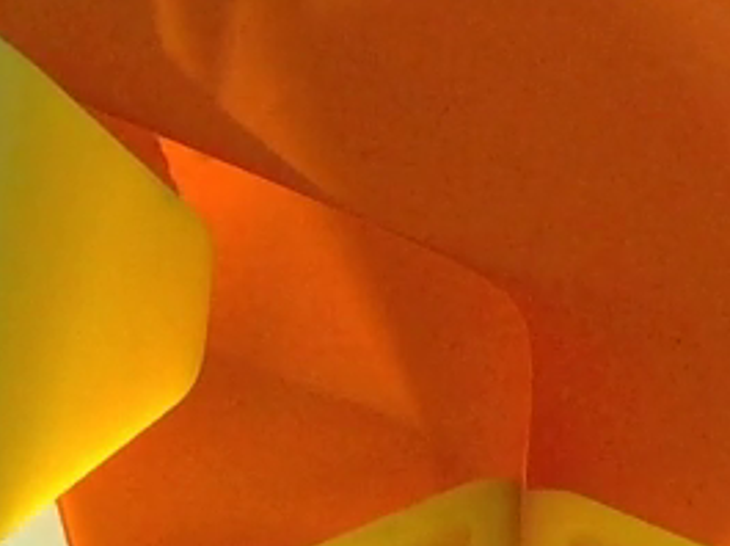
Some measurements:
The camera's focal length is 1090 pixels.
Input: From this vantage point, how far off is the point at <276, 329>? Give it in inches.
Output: 4.2 in
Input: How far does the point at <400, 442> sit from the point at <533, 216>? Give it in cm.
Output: 2.4 cm
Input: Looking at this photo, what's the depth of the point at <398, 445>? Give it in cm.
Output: 10.2 cm
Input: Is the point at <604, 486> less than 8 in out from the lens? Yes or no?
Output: Yes
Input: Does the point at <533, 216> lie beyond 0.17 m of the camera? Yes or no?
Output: No
